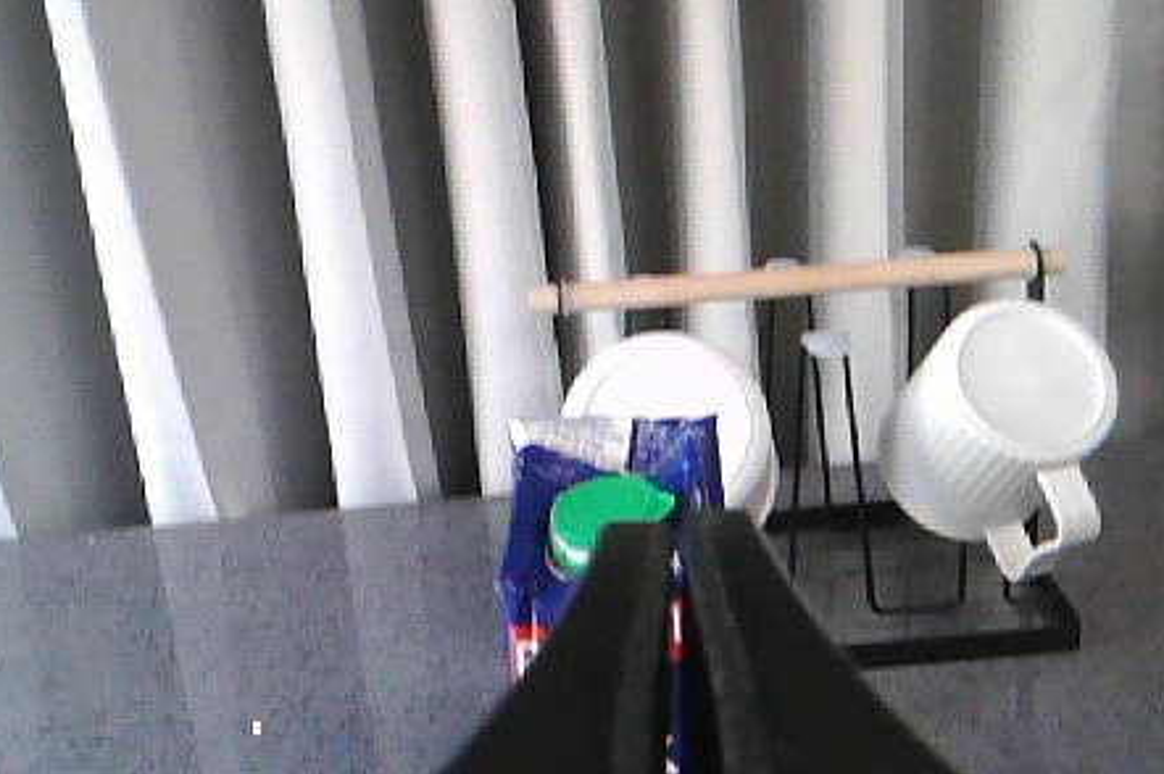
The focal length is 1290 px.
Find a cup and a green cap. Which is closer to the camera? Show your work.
Cup: pixel (1009, 398), depth ~ 52.5 cm
Green cap: pixel (612, 498), depth ~ 35.3 cm
Compare the depths: 35.3 < 52.5
Closer to the camera: green cap
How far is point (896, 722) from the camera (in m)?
0.079
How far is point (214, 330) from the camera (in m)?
0.718
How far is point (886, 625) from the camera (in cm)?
60.9
